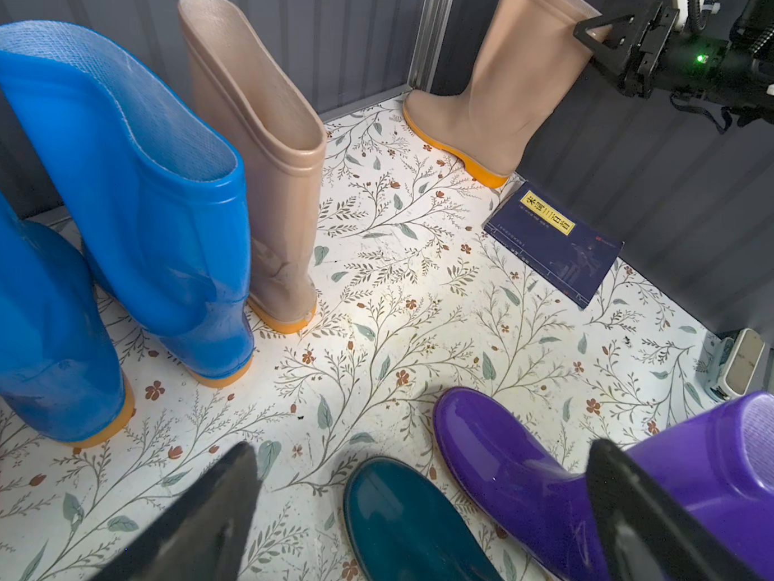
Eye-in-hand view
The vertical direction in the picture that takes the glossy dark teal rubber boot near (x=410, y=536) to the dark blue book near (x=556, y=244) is up.
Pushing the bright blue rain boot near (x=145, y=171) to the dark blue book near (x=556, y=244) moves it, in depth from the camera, farther
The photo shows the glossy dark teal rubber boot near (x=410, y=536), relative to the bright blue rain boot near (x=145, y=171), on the right.
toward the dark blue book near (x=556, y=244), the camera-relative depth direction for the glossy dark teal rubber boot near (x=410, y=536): farther
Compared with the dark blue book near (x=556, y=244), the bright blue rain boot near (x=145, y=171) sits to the left in the photo.
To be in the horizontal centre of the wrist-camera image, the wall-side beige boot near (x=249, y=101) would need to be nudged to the right.
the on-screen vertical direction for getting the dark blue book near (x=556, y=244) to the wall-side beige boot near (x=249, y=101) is up
